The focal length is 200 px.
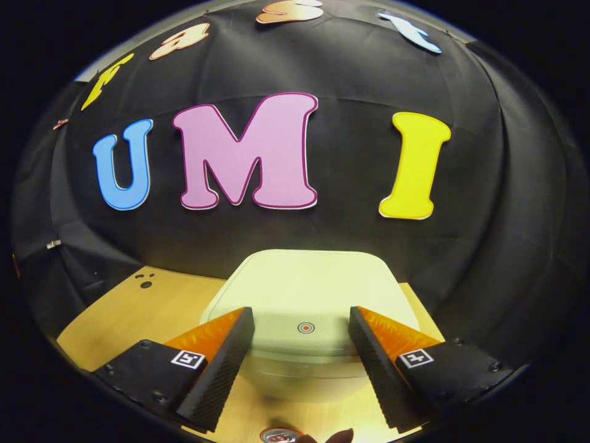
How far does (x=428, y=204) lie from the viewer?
1.342ft

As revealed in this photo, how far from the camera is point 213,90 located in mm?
330

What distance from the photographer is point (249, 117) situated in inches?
14.18

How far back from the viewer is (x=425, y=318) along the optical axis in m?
0.39

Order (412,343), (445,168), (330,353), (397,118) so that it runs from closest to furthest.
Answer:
(412,343), (330,353), (397,118), (445,168)

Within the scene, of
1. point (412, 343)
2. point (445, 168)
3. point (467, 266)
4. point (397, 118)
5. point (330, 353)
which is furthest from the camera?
point (467, 266)

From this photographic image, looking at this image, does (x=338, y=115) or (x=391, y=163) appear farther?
(x=391, y=163)

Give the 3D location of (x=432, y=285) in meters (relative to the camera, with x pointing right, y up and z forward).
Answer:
(0.476, -0.249, 0.525)

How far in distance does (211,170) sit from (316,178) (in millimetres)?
242

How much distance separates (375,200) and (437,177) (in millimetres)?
183

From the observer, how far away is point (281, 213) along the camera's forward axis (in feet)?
1.49

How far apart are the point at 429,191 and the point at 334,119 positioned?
0.968ft

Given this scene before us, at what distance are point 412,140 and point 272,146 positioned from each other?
0.31 metres

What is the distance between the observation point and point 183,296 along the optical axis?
0.53 m

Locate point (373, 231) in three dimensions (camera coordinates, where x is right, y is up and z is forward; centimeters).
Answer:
(19.3, -2.7, 45.8)

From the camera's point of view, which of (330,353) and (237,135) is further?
(237,135)

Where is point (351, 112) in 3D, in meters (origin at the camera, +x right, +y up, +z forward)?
(0.115, 0.260, 0.341)

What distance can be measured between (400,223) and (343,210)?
15.6cm

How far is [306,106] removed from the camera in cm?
34.2

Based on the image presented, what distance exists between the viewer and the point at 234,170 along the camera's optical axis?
0.41 metres

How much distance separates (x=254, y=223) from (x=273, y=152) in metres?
0.20

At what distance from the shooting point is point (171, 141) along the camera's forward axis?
386 mm

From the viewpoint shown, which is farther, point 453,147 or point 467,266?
point 467,266
